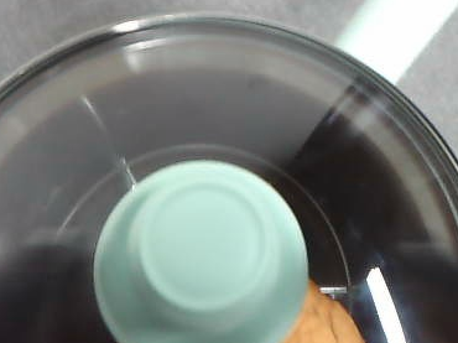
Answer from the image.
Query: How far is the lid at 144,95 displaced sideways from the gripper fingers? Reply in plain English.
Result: Something like 1.2 inches to the left.
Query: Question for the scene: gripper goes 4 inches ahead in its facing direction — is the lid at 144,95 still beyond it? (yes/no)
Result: No.
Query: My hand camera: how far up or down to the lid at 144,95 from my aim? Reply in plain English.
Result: Approximately 0.6 inches up.
